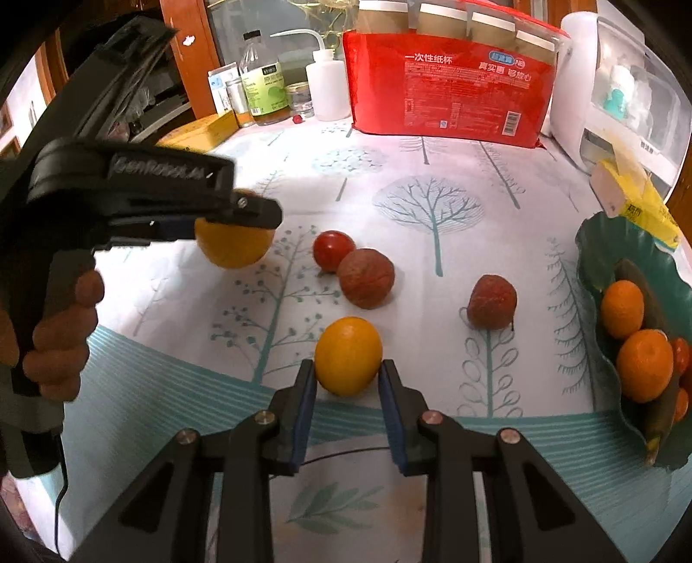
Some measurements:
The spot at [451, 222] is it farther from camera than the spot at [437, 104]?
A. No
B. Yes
A
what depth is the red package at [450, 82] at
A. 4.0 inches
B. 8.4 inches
B
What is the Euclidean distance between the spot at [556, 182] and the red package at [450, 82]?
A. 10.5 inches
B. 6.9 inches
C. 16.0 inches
B
